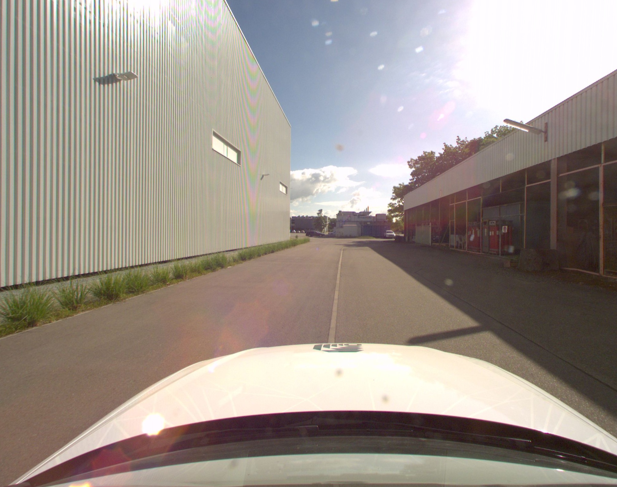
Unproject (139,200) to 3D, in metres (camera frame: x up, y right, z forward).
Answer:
(1.46, -5.68, 10.60)

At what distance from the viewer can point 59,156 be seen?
7.78m

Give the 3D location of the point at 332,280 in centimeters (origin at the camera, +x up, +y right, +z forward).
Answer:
(-113, 79, 916)

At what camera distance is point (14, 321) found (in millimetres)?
4580

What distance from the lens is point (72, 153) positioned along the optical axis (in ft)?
26.7

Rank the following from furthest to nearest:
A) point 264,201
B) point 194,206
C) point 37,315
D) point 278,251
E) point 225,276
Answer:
point 264,201, point 278,251, point 194,206, point 225,276, point 37,315

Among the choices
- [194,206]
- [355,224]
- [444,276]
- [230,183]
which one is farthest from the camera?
[355,224]

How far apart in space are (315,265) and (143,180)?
23.2ft

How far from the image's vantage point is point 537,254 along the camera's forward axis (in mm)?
9397

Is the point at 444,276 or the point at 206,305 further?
the point at 444,276

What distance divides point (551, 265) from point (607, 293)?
12.0 ft

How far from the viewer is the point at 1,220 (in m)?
6.61

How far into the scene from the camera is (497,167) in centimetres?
1330

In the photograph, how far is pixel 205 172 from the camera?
50.2ft

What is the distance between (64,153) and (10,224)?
2140 millimetres

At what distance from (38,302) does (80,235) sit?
424cm

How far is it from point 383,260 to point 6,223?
41.3 ft

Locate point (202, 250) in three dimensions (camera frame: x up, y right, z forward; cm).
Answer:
(-31, -512, 1519)

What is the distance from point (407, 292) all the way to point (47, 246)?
8580 millimetres

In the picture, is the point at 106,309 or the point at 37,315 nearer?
the point at 37,315

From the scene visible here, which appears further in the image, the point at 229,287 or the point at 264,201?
the point at 264,201

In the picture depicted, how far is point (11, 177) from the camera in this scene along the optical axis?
677cm

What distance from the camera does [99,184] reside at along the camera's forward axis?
29.4 feet
